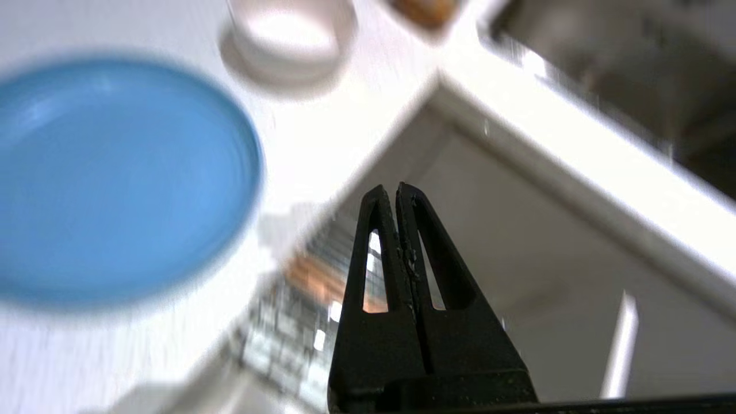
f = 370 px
- How far is the point at <662, 209> from where the picture was taken? Tell me briefly.
- The point at <662, 209> sits 40.6 cm from the camera.
- I'd like the distance from the camera to the point at <235, 127>. Use a full sentence.
- Measured from the camera, the point at <235, 127> is 30.5 cm away.
- Which lies at the greater depth: the point at <329, 46> or the point at <206, 125>? Use a full sentence.
- As for the point at <329, 46> and the point at <206, 125>, the farther away is the point at <329, 46>.
